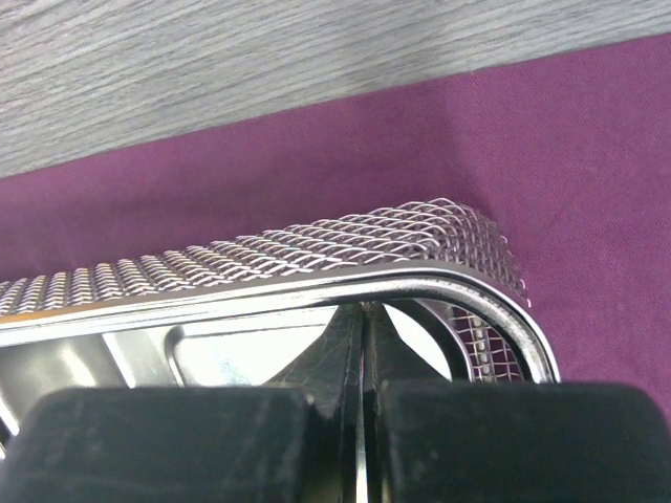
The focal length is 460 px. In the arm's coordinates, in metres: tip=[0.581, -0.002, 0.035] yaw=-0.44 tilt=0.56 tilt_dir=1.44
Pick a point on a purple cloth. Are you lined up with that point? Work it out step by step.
Purple cloth: at (631, 149)
Where the gripper would land: (371, 292)
Gap right in the picture ≈ 0.077 m
Gap up in the picture ≈ 0.053 m
Picture right, in the arm's axes = (cos(yaw), sin(yaw)) = (cos(-0.44), sin(-0.44)) = (0.905, -0.426)
Picture up, in the arm's axes = (-sin(yaw), cos(yaw)) = (0.426, 0.905)
Move = gap right × picture right + gap up × picture up = 0.077 × (0.905, -0.426) + 0.053 × (0.426, 0.905) = (0.092, 0.015) m
New position = tip + move = (0.581, -0.002) + (0.092, 0.015) = (0.673, 0.013) m
Length of the move = √(0.092² + 0.015²) = 0.093 m
Lined up (within 0.02 m)? 0.093 ≥ 0.02, so no
